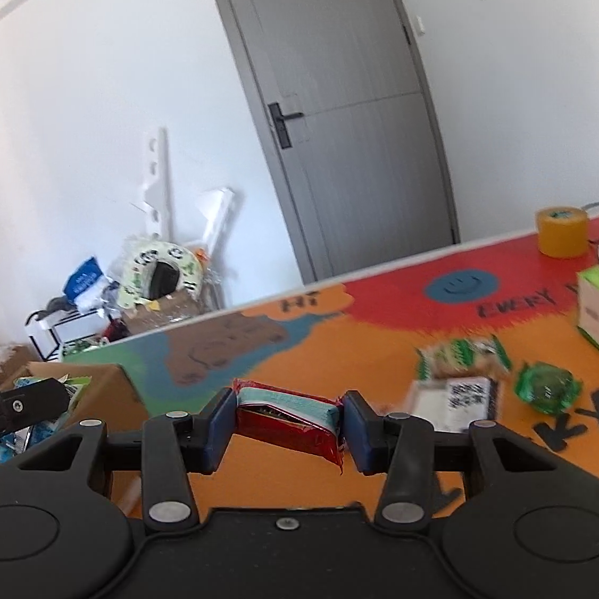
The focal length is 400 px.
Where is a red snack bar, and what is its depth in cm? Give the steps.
Pixel: (284, 423)
Endpoints: (283, 447), (296, 392)
Span in the image = √((296 − 283)² + (447 − 392)²) = 57 px
Real span ≈ 1.9 cm
Distance from the camera = focal length × real span / span in the image = 400 × 1.9 / 57 = 13.3 cm
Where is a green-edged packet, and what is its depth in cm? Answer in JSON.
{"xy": [459, 356], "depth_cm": 30.2}
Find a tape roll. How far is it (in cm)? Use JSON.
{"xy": [560, 229], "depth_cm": 41.9}
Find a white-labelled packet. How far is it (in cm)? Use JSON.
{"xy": [463, 405], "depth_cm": 24.3}
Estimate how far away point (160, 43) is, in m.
1.562
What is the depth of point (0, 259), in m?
2.000
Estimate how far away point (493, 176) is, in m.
1.331
